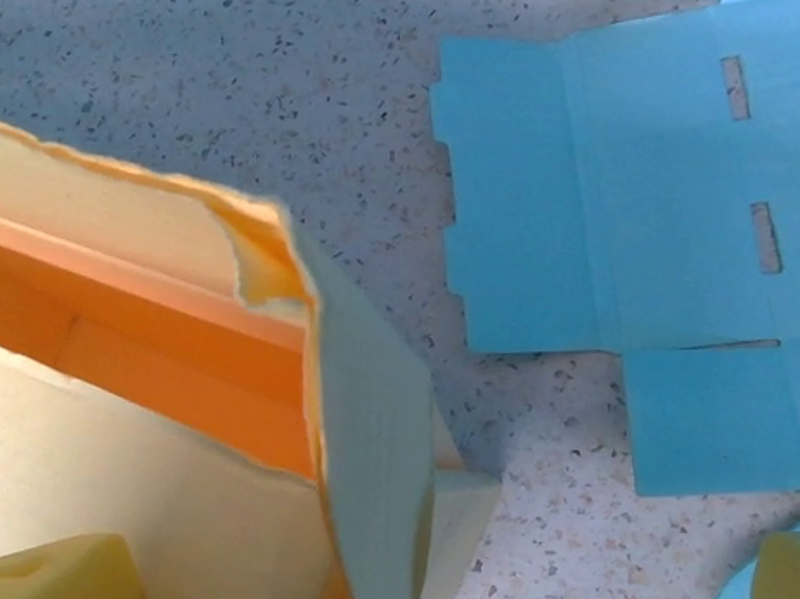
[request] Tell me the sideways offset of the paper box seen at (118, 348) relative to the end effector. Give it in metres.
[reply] Just about 0.094 metres left.
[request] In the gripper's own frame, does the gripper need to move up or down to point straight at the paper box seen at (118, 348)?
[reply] Shift down.
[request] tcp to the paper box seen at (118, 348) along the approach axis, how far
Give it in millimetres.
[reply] I'd say 106 millimetres.
